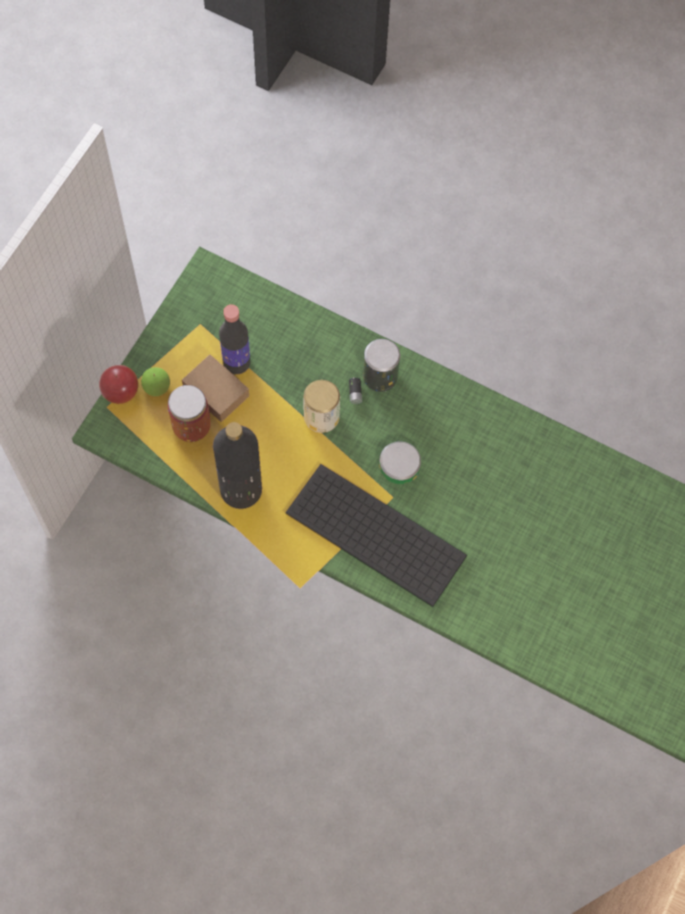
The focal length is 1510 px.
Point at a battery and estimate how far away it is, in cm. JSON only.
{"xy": [355, 390], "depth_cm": 317.0}
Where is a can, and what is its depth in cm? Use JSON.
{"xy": [321, 406], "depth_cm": 306.2}
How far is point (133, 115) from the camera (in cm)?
454.5
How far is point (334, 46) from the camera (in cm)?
452.2
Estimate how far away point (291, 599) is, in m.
3.98
